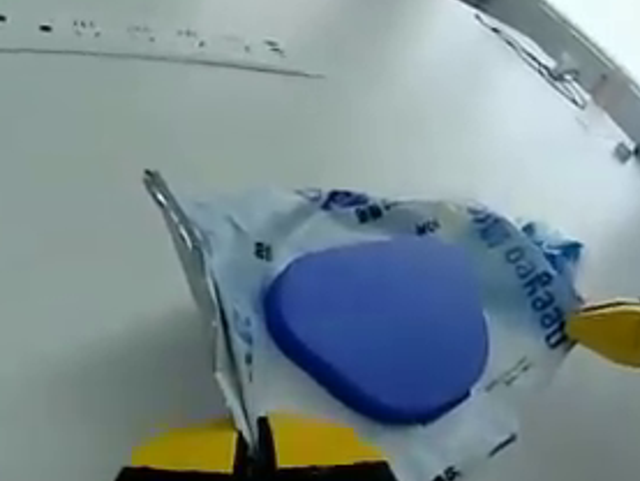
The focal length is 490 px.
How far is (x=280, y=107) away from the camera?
0.34 metres

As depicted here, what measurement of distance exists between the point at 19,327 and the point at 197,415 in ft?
0.24

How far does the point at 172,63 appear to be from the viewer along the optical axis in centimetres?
30.6

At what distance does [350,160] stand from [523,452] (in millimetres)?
221

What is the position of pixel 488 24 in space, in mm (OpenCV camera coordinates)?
(515, -618, 1273)

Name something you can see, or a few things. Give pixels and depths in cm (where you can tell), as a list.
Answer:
- white power strip [132,40]: 30.1 cm
- clear packet [370,322]

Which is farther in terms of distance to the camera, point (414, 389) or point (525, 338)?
point (525, 338)

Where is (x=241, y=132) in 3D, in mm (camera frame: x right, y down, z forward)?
(-48, -67, 294)

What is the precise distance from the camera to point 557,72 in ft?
4.34

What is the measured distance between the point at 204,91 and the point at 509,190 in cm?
31.3

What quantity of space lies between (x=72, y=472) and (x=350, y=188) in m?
0.24

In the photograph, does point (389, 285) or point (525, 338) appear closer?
point (389, 285)

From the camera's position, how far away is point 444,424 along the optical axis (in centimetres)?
16.1

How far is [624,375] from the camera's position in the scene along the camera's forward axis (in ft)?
1.17

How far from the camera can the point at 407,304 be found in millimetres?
177

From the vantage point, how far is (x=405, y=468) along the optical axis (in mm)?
141

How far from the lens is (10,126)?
0.20 m
